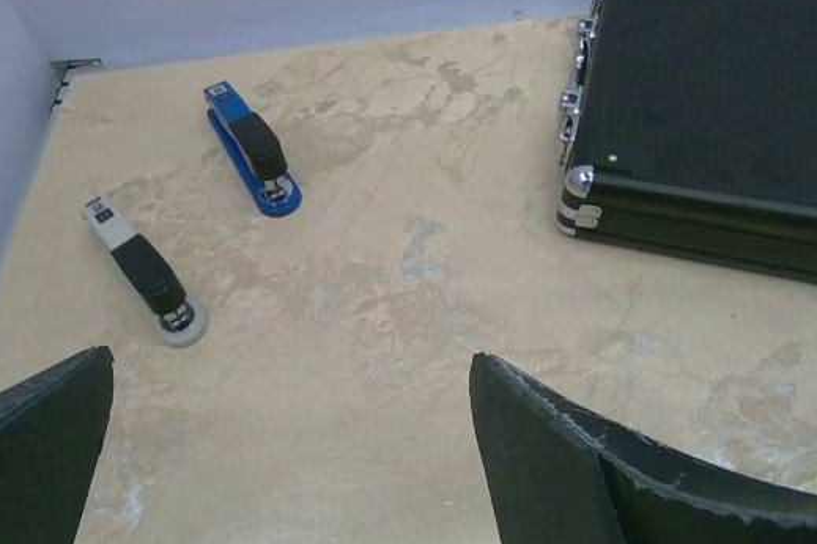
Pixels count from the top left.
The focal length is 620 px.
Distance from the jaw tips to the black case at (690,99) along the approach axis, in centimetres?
28.4 cm
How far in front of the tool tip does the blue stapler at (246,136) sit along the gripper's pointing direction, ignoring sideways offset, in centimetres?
31.1 cm
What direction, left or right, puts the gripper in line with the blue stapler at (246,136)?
left
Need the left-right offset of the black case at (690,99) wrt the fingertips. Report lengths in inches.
right 10.4 in
